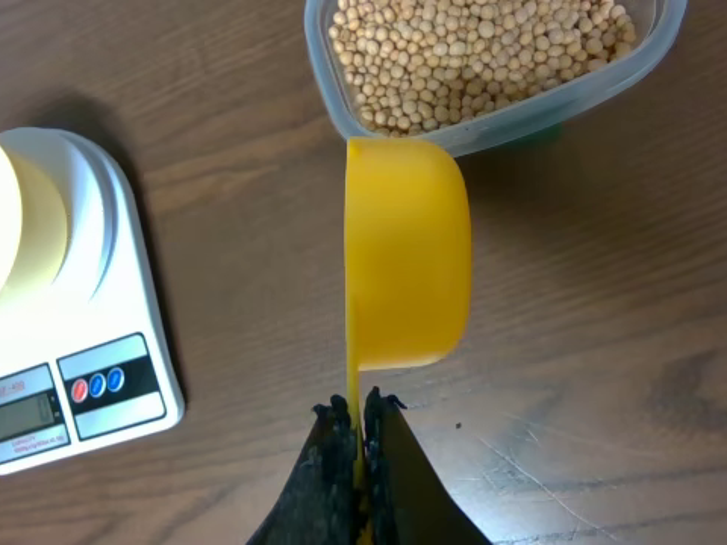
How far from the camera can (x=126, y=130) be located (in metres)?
0.341

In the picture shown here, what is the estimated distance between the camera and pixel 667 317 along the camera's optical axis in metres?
0.256

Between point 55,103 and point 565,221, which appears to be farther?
point 55,103

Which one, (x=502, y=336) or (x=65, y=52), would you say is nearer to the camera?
(x=502, y=336)

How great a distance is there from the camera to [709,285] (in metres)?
0.254

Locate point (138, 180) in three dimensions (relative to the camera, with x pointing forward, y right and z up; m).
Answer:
(0.334, -0.156, 0.064)

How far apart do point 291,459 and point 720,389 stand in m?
0.230

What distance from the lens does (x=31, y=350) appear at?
1.022 ft

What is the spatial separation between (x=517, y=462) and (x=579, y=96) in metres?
0.184

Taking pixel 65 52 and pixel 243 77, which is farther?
pixel 65 52

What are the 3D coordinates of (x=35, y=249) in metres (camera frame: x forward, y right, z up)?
(0.260, -0.179, 0.013)

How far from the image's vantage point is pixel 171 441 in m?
0.308

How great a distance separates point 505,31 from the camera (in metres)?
0.239

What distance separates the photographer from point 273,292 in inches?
11.96

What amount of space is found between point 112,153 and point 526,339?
0.988ft

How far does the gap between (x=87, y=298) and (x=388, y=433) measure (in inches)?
11.11

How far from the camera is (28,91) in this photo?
0.365 m
